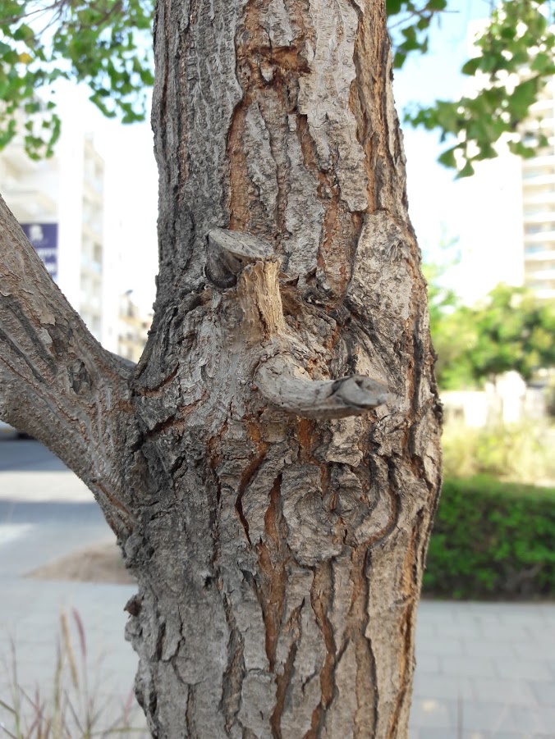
Quick check: width of the cut branch stub located at [318, 391]? In inches, please.
1.2 inches.

Please report the distance between the lens and the cut branch stub located at [318, 391]. In inches, please.
31.6 inches.

